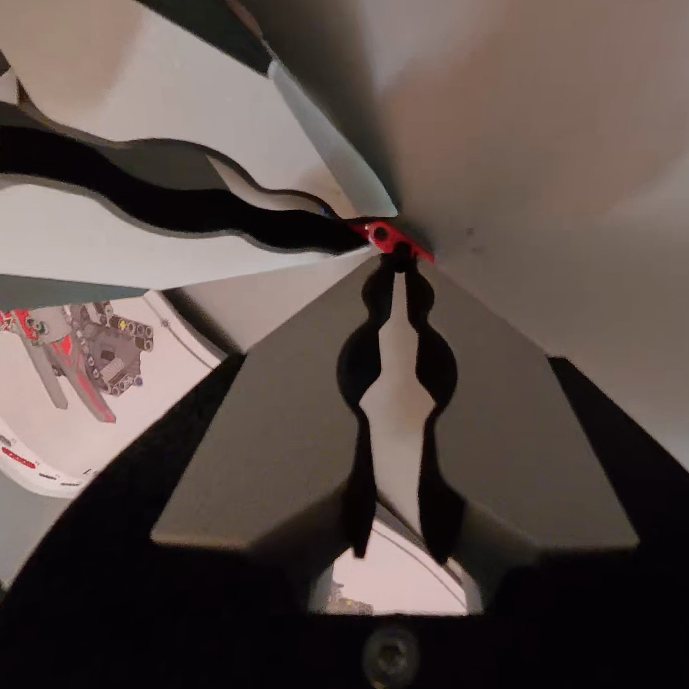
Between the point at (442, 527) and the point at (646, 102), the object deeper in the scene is the point at (646, 102).
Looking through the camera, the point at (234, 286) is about 18.1 cm away.
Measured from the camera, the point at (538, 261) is 15.0 cm away.
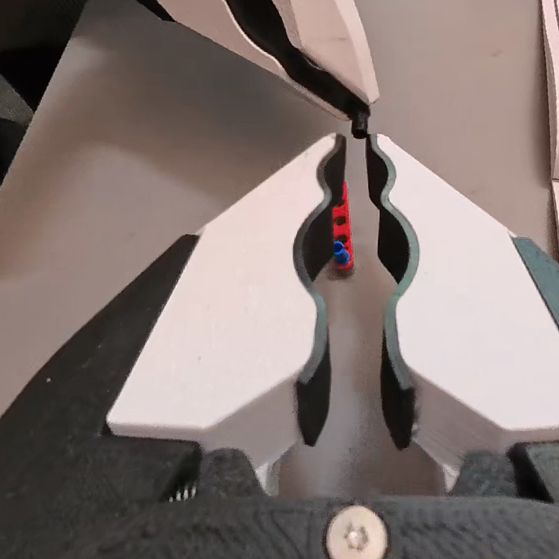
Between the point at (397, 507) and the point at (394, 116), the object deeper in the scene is the point at (394, 116).
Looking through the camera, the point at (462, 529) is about 5.4 cm away.
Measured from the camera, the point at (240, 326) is 8.1 cm away.
